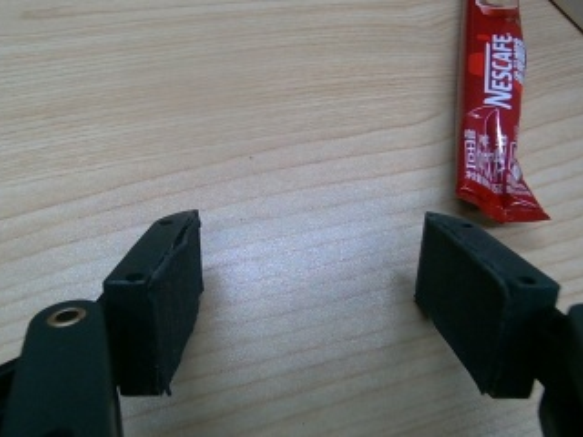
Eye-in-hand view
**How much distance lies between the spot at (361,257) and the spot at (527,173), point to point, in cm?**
6.6 centimeters

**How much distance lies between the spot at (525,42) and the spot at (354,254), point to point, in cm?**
12.6 centimeters

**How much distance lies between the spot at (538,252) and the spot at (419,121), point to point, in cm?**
5.8 centimeters

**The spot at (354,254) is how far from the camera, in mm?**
117 millimeters

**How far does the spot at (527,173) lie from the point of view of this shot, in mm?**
134 millimeters

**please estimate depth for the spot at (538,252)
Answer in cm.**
11.9 centimeters

